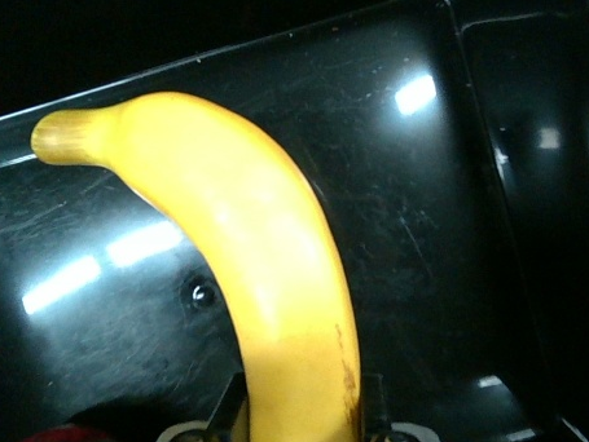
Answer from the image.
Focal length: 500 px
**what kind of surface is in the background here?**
a glossy, scratched black plastic-looking tray

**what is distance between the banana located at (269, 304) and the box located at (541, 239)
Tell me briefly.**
Estimated: 13.1 centimetres.

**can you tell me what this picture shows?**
a yellow banana, possibly a fake one, is between the gripper's jaws above a shiny black tray with light reflections on it.

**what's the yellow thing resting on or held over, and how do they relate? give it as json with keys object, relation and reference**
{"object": "banana", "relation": "over", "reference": "shiny black tray"}

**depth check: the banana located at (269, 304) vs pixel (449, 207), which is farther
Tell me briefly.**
That would be pixel (449, 207).

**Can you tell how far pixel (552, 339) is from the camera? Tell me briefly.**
The depth is 21.8 centimetres.

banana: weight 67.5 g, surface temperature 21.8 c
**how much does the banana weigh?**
67.5 g

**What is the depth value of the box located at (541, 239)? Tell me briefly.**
20.3 centimetres, roughly.

